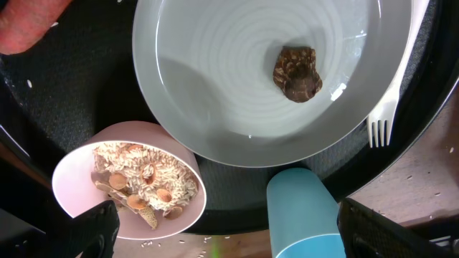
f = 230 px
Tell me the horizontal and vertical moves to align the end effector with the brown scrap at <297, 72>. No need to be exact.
2 inches to the right, 1 inch up

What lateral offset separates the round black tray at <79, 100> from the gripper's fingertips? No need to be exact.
5 inches to the left

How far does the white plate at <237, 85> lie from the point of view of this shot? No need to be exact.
7 inches

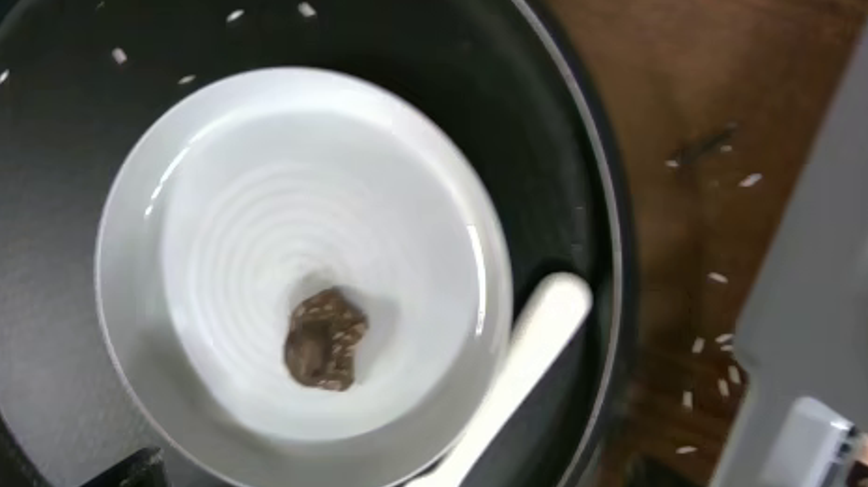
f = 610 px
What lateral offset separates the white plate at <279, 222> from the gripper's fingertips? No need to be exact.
2 inches to the left

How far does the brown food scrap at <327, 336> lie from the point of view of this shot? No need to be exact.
10 inches

